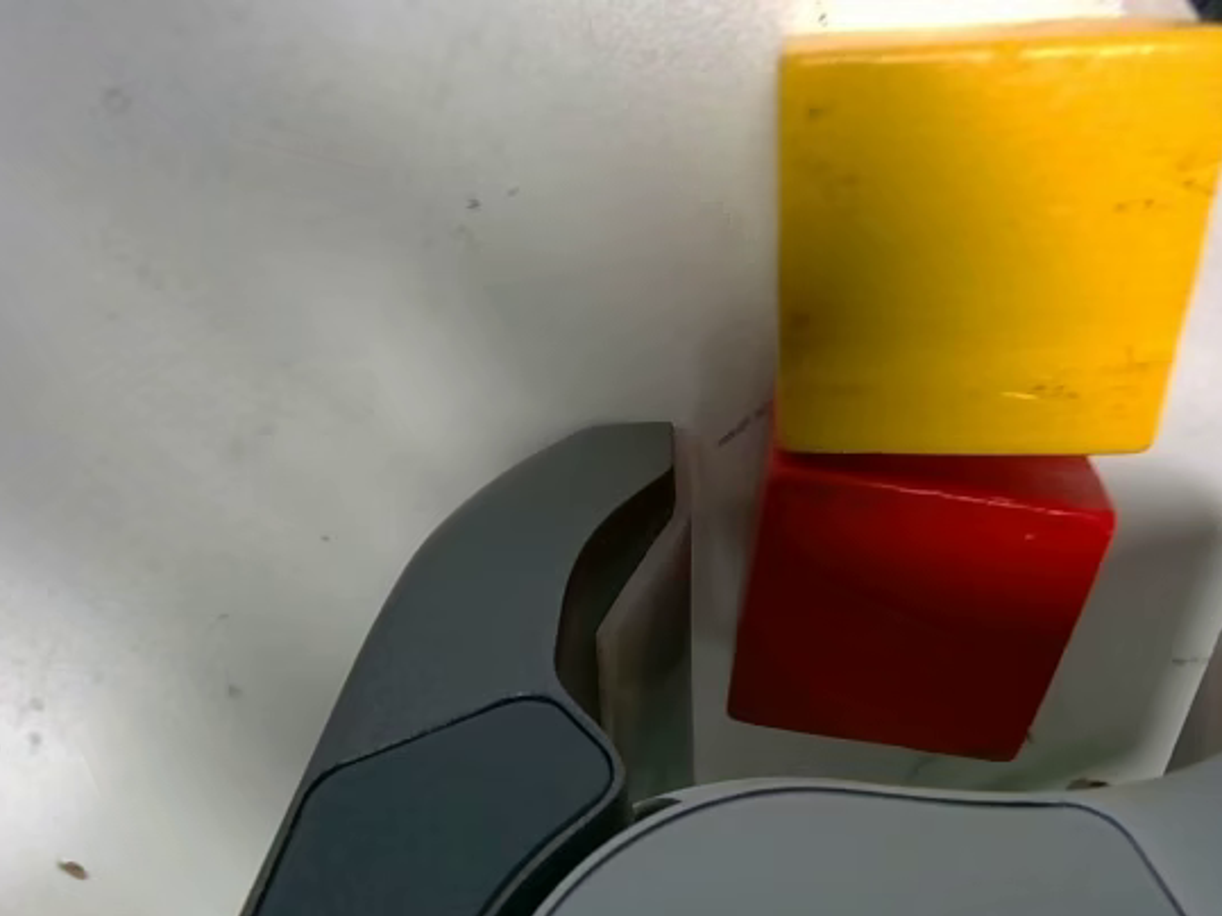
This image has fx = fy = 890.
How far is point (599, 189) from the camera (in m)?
0.122
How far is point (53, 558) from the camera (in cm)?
16.8
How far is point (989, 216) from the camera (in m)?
0.084
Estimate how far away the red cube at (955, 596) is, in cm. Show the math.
True size ≈ 4.0 cm
Endpoints: (748, 564), (1077, 616)
Apparent size = √((1077 - 748)² + (616 - 564)²) = 333 px
Distance from the camera = focal length × true size / apparent size = 890 × 4.0 / 333 = 10.7 cm
